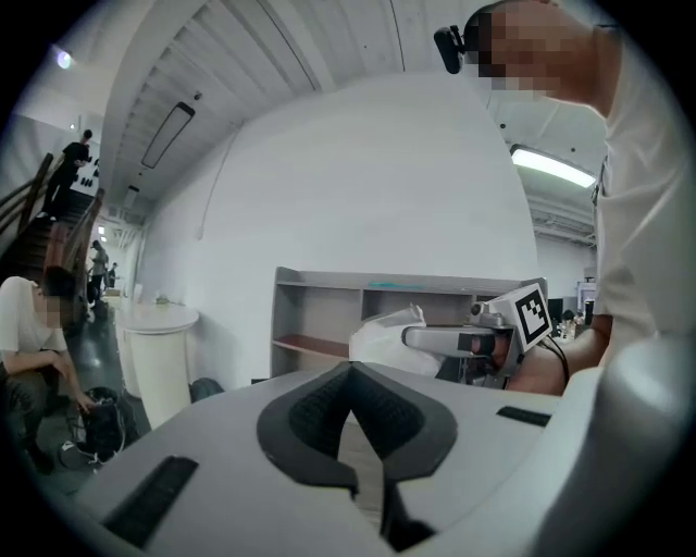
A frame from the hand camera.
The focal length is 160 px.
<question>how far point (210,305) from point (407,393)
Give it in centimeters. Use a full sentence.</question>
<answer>The distance of point (210,305) from point (407,393) is about 123.8 cm.</answer>
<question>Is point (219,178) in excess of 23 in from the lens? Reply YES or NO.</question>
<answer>YES</answer>
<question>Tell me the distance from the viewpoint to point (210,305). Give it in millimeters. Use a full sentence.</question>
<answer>The depth of point (210,305) is 887 mm.</answer>
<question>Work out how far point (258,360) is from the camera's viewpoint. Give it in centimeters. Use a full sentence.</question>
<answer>In camera coordinates, point (258,360) has a depth of 72.5 cm.</answer>
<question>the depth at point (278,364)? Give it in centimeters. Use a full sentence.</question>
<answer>From where the picture was taken, point (278,364) is about 56.8 cm away.</answer>
